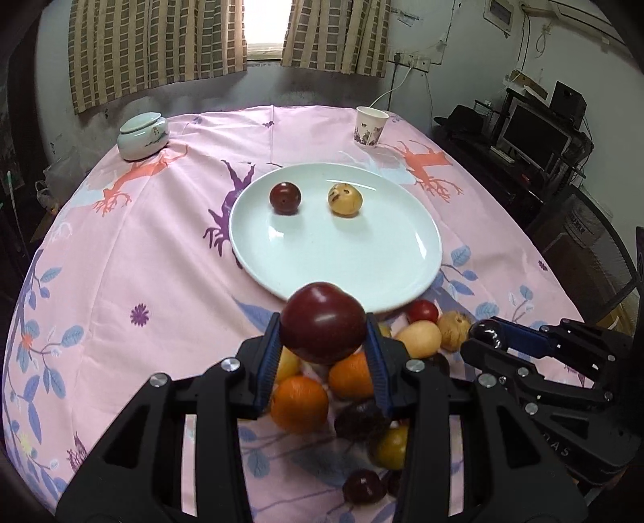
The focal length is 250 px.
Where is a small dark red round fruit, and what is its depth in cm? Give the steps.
Pixel: (285, 197)
Edges: (282, 215), (287, 182)
Apparent size = √((287 − 282)² + (215 − 182)²) = 33 px
True size ≈ 4.3 cm
Distance = focal length × true size ÷ apparent size = 250 × 4.3 ÷ 33 = 32.6 cm
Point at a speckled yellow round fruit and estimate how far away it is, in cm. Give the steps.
Pixel: (344, 199)
Edges: (327, 200), (362, 200)
Apparent size = 362 − 327 = 35 px
True size ≈ 4.6 cm
Distance = focal length × true size ÷ apparent size = 250 × 4.6 ÷ 35 = 32.9 cm
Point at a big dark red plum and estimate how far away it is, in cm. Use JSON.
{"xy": [323, 323], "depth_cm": 10.1}
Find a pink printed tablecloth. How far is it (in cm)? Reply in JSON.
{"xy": [141, 250], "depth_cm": 25.8}
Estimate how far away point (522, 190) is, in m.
0.743
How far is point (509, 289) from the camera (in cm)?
27.2
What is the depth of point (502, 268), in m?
0.296
